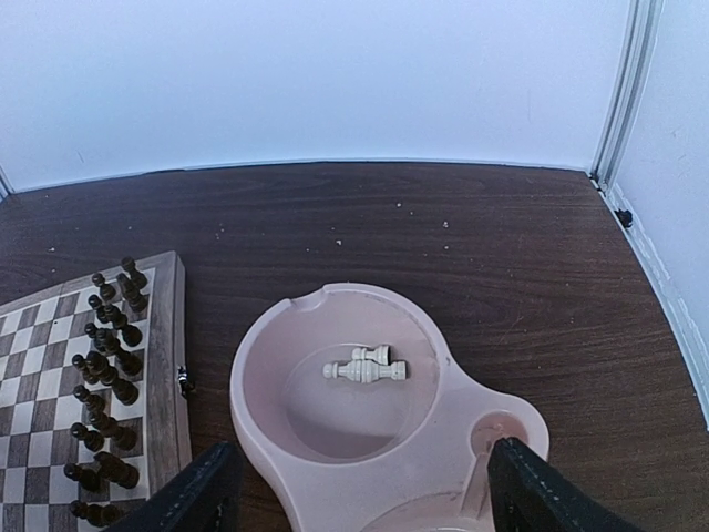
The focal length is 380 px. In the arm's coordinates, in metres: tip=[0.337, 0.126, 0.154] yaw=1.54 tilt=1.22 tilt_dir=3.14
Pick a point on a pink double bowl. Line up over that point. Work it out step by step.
Pink double bowl: pixel (382, 454)
Going straight down, the gripper lands at: (380, 512)
Gap right in the picture ≈ 0.002 m
Gap up in the picture ≈ 0.032 m
Picture right, in the arm's axes = (cos(yaw), sin(yaw)) = (cos(1.54), sin(1.54)) = (0.031, 1.000)
Picture up, in the arm's axes = (-sin(yaw), cos(yaw)) = (-1.000, 0.031)
Move = gap right × picture right + gap up × picture up = 0.002 × (0.031, 1.000) + 0.032 × (-1.000, 0.031) = (-0.032, 0.003) m
Goal = tip + move = (0.337, 0.126) + (-0.032, 0.003) = (0.305, 0.129) m
Distance to move = √((-0.032)² + 0.003²) = 0.032 m
Lined up to begin with (within 0.02 m)? 0.032 ≥ 0.02, so no
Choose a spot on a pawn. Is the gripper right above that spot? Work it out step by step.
Pawn: pixel (106, 293)
Going straight down, the gripper lands at: (380, 512)
Gap right in the picture ≈ -0.249 m
Gap up in the picture ≈ 0.168 m
Picture right, in the arm's axes = (cos(yaw), sin(yaw)) = (cos(1.54), sin(1.54)) = (0.031, 1.000)
Picture up, in the arm's axes = (-sin(yaw), cos(yaw)) = (-1.000, 0.031)
Move = gap right × picture right + gap up × picture up = -0.249 × (0.031, 1.000) + 0.168 × (-1.000, 0.031) = (-0.176, -0.244) m
Goal = tip + move = (0.337, 0.126) + (-0.176, -0.244) = (0.161, -0.118) m
Distance to move = √((-0.176)² + (-0.244)²) = 0.301 m
Lined up (within 0.02 m)? 0.301 ≥ 0.02, so no
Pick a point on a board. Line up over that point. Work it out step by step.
Board: pixel (42, 324)
Going straight down, the gripper lands at: (380, 512)
Gap right in the picture ≈ -0.332 m
Gap up in the picture ≈ 0.133 m
Picture right, in the arm's axes = (cos(yaw), sin(yaw)) = (cos(1.54), sin(1.54)) = (0.031, 1.000)
Picture up, in the arm's axes = (-sin(yaw), cos(yaw)) = (-1.000, 0.031)
Move = gap right × picture right + gap up × picture up = -0.332 × (0.031, 1.000) + 0.133 × (-1.000, 0.031) = (-0.143, -0.328) m
Goal = tip + move = (0.337, 0.126) + (-0.143, -0.328) = (0.194, -0.202) m
Distance to move = √((-0.143)² + (-0.328)²) = 0.358 m
Lined up to begin with (within 0.02 m)? 0.358 ≥ 0.02, so no
